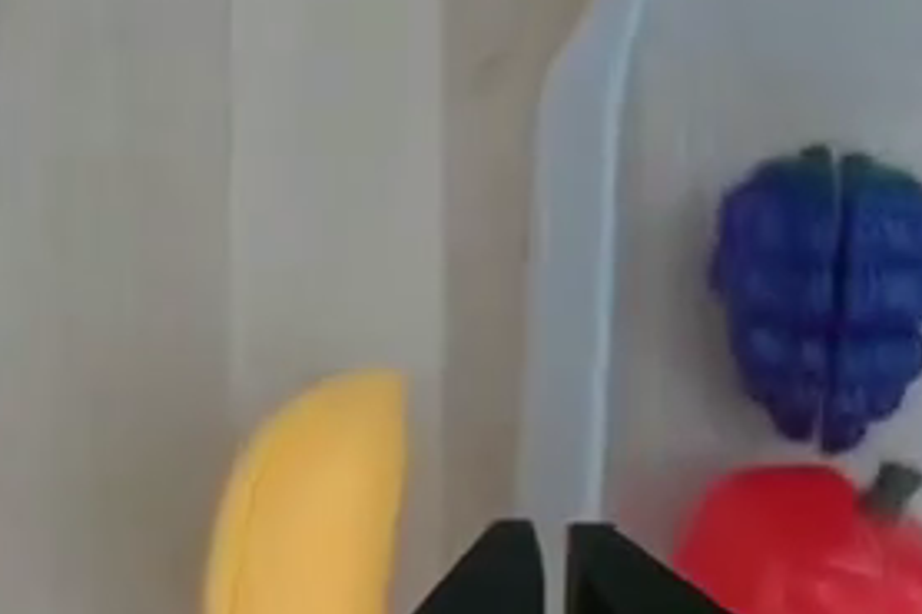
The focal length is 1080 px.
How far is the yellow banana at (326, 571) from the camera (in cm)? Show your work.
Physical size ~ 3.4 cm
Edge pixels: (212, 557), (389, 579)
Size in the image = sqrt((389 - 212)**2 + (579 - 557)**2) = 178 px
Distance = focal length * physical size / size in the image = 1080 * 3.4 / 178 = 20.6 cm
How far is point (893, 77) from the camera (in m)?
0.266
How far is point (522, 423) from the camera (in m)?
0.240
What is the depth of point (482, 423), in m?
0.238
